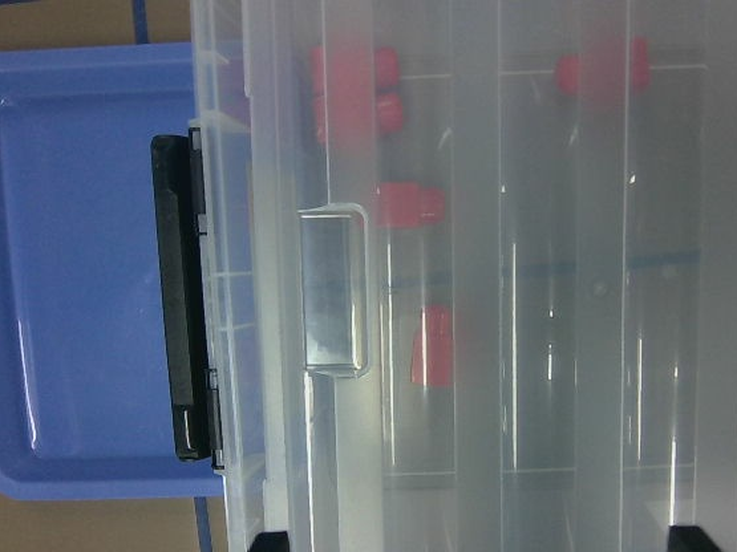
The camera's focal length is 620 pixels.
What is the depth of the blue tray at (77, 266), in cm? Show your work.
Physical size ≈ 33.3 cm
Edge pixels: (92, 50), (110, 497)
Size in the image = √((110 - 92)² + (497 - 50)²) = 447 px
Distance = focal length × physical size / size in the image = 620 × 33.3 / 447 = 46.2 cm
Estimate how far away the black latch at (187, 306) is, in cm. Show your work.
Physical size ≈ 17.1 cm
Edge pixels: (175, 137), (198, 458)
Size in the image = √((198 - 175)² + (458 - 137)²) = 322 px
Distance = focal length × physical size / size in the image = 620 × 17.1 / 322 = 32.9 cm
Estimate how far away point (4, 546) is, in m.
0.50
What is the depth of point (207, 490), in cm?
47.1
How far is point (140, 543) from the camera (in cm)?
50.1
